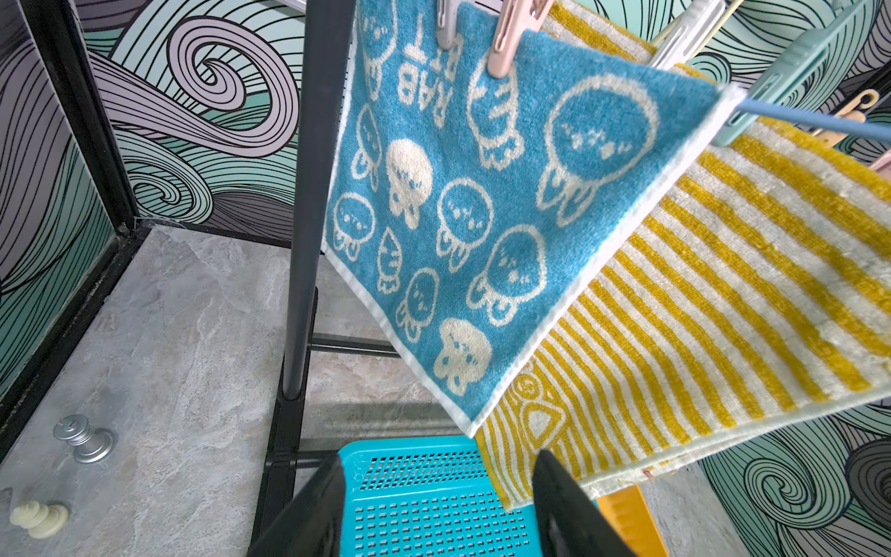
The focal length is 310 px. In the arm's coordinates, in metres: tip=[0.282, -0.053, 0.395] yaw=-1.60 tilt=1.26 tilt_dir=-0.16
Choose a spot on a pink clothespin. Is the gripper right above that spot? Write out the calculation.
Pink clothespin: pixel (515, 20)
Going straight down, the gripper lands: below the picture
Error right in the picture ≈ 0.009 m
Error up in the picture ≈ 0.170 m
Picture right, in the arm's axes = (cos(yaw), sin(yaw)) = (cos(-1.60), sin(-1.60)) = (-0.029, -1.000)
Picture up, in the arm's axes = (-sin(yaw), cos(yaw)) = (1.000, -0.029)
Move = error right × picture right + error up × picture up = 0.009 × (-0.029, -1.000) + 0.170 × (1.000, -0.029) = (0.170, -0.014) m
New position = tip + move = (0.282, -0.053) + (0.170, -0.014) = (0.452, -0.067) m
Length of the move = √(0.170² + (-0.014)²) = 0.171 m
Lined up (within 0.02 m)? 0.171 ≥ 0.02, so no
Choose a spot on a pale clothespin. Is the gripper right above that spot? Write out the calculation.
Pale clothespin: pixel (697, 20)
Going straight down, the gripper lands: below the picture
Error right in the picture ≈ 0.076 m
Error up in the picture ≈ 0.140 m
Picture right, in the arm's axes = (cos(yaw), sin(yaw)) = (cos(-1.60), sin(-1.60)) = (-0.029, -1.000)
Picture up, in the arm's axes = (-sin(yaw), cos(yaw)) = (1.000, -0.029)
Move = error right × picture right + error up × picture up = 0.076 × (-0.029, -1.000) + 0.140 × (1.000, -0.029) = (0.138, -0.080) m
New position = tip + move = (0.282, -0.053) + (0.138, -0.080) = (0.420, -0.133) m
Length of the move = √(0.138² + (-0.080)²) = 0.160 m
Lined up (within 0.02 m)? 0.160 ≥ 0.02, so no
